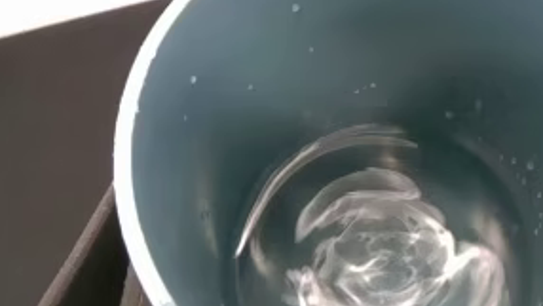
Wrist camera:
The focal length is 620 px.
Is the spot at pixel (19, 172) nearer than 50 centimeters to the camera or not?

yes

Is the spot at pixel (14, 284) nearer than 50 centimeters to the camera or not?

yes

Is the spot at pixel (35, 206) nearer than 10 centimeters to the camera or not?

no

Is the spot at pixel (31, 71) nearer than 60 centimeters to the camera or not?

yes

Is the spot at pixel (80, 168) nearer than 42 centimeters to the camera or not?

yes

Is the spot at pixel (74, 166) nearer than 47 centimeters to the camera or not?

yes

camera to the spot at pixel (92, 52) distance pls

approx. 32.9 centimeters

